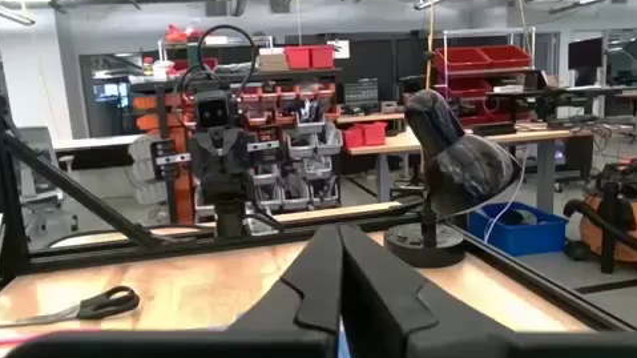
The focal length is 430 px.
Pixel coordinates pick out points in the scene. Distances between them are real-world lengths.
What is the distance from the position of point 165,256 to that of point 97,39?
4616mm

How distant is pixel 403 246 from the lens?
0.65 meters

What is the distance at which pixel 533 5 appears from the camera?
4.92 m

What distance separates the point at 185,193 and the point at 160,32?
288.5 cm

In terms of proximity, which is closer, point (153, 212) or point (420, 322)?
point (420, 322)

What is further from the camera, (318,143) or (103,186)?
(103,186)

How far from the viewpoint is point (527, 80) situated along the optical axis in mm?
3736

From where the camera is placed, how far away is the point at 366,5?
15.714 ft

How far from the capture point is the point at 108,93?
14.962 ft

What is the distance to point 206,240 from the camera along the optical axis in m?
0.74

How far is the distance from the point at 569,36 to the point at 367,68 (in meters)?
2.52

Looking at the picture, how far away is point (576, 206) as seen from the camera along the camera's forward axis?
2.43 metres

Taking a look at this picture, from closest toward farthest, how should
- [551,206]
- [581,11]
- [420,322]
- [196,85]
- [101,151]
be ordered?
[420,322]
[196,85]
[551,206]
[101,151]
[581,11]

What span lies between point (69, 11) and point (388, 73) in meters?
3.45

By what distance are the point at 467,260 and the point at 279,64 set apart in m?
1.74

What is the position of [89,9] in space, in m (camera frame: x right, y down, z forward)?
(-2.462, -1.817, 4.424)

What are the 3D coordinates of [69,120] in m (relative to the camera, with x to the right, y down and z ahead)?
(-2.710, -0.636, 4.504)

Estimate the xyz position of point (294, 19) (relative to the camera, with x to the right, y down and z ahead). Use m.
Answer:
(-0.269, -1.763, 4.695)

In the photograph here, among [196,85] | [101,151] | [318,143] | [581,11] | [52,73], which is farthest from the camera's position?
[581,11]

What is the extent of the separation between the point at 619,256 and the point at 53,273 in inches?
101.68

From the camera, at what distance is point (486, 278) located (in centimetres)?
59.5

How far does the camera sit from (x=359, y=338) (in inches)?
3.22

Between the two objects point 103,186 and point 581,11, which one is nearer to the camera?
point 103,186
